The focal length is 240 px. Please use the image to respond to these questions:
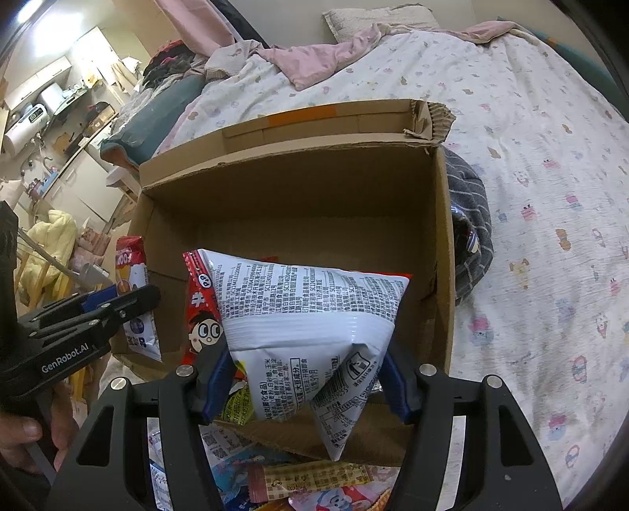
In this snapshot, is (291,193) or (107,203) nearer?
(291,193)

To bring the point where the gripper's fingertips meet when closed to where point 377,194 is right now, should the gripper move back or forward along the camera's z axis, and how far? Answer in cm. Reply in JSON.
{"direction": "forward", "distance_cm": 5.5}

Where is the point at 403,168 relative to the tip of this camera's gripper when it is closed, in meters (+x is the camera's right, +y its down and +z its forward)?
(0.065, -0.099, 0.014)

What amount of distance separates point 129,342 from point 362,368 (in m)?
0.186

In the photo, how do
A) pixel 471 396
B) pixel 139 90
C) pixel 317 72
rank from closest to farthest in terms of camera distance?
pixel 471 396 → pixel 317 72 → pixel 139 90

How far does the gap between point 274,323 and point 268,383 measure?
22 millimetres

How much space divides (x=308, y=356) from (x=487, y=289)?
19.9 cm

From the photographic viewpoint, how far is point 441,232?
117 millimetres

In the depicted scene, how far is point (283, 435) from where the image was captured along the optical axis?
0.386 feet

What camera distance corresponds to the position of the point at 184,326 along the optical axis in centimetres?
26.9

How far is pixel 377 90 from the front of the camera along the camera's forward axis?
0.386m

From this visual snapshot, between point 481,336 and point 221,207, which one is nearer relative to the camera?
point 481,336

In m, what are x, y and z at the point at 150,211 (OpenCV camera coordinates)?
(-0.172, -0.057, 0.228)

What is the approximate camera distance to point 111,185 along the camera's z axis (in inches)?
27.77

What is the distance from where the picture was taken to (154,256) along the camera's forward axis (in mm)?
237

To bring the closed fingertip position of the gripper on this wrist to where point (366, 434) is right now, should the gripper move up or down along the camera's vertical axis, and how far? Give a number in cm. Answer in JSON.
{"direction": "down", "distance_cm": 6.7}

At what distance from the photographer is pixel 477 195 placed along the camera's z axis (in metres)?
0.186

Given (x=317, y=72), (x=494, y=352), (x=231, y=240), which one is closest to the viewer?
(x=494, y=352)

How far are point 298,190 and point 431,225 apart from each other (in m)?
0.110

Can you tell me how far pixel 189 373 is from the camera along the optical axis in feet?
0.234

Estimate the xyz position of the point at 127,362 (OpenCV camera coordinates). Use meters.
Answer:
(-0.170, 0.096, 0.171)

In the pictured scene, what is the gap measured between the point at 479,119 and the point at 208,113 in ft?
1.806

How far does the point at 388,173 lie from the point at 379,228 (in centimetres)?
7.4

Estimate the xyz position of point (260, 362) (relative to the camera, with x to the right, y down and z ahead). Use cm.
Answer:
(-1.5, 3.4, 7.6)

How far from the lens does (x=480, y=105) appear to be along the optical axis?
10.95 inches

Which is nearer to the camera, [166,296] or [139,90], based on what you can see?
[166,296]

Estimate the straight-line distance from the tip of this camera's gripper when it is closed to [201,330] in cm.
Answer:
14.4
